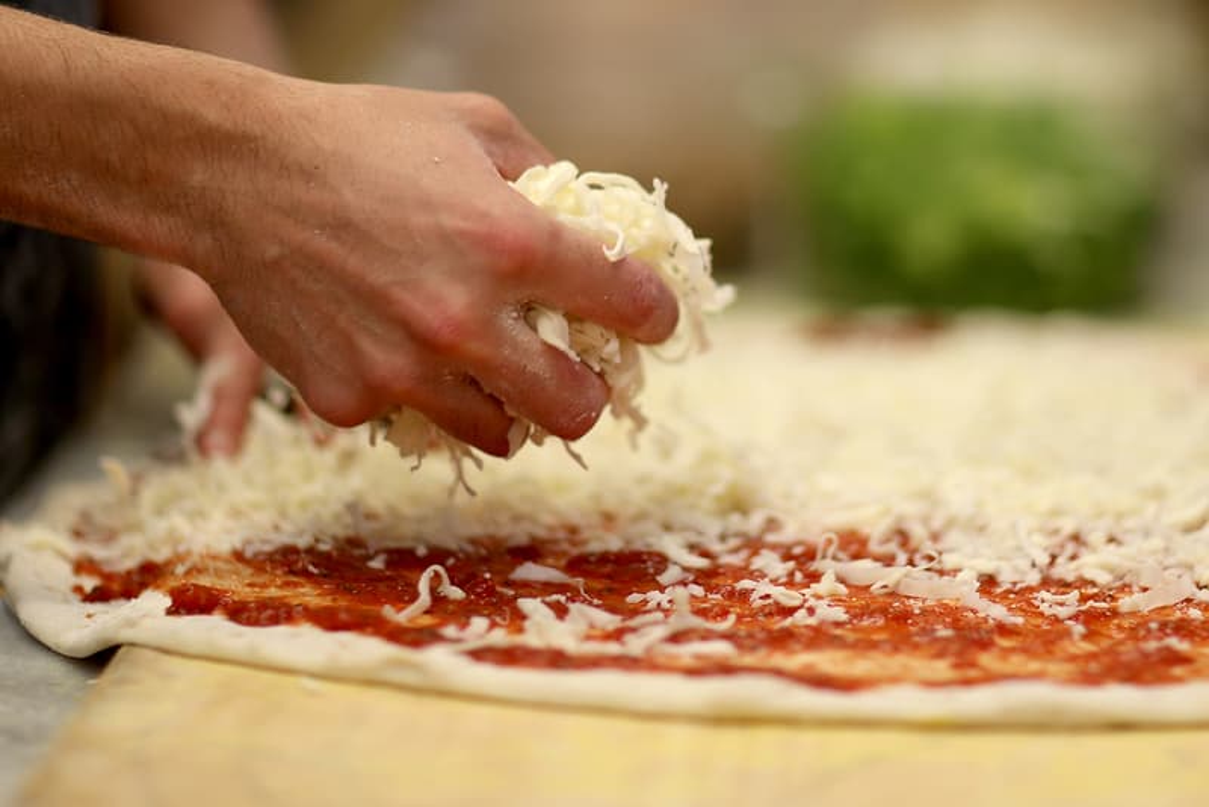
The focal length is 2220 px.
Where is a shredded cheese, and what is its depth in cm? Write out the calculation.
Position in the image: (425, 596)
Edges: (390, 620), (448, 579)
Size in the image = √((448 − 390)² + (620 − 579)²) = 71 px
Real size ≈ 2.2 cm
Distance from the camera = focal length × real size / size in the image = 2220 × 2.2 / 71 = 68.8 cm
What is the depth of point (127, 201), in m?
0.68
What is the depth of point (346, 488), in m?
0.81
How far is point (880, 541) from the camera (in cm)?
76.6
